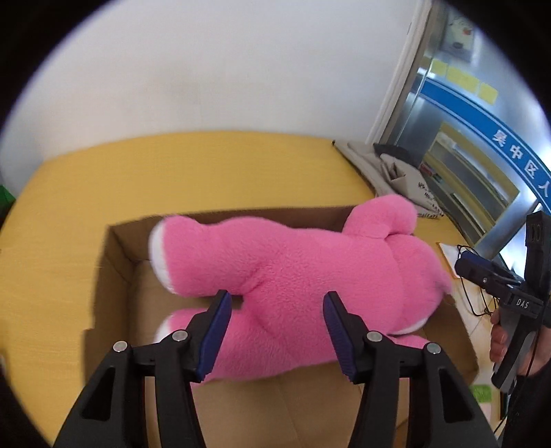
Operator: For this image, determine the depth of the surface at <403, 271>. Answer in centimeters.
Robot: About 21 centimeters
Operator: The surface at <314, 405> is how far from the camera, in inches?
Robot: About 7 inches
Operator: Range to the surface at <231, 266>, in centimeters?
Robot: About 17 centimeters
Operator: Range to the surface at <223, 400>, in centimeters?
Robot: About 17 centimeters
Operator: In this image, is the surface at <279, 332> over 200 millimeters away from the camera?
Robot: No
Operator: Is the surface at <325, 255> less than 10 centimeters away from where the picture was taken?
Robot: No
